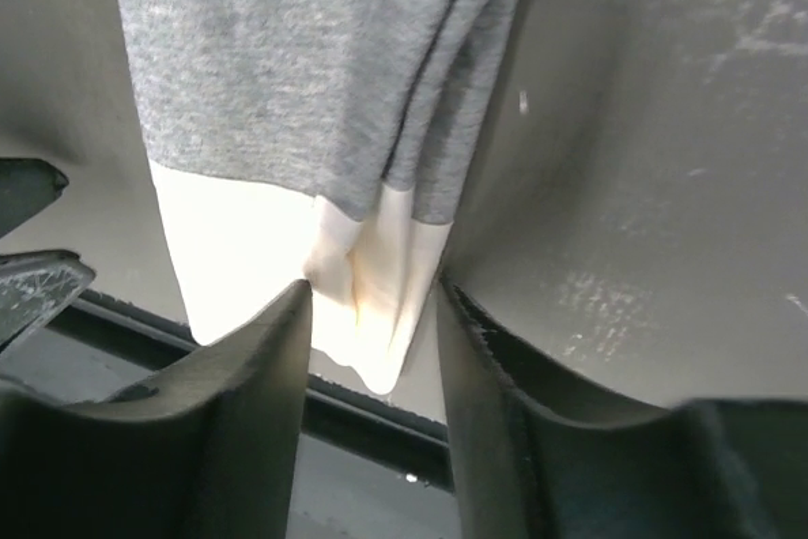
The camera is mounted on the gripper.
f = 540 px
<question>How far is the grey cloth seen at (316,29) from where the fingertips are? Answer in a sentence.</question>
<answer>The grey cloth seen at (316,29) lies roughly 75 millimeters from the fingertips.</answer>
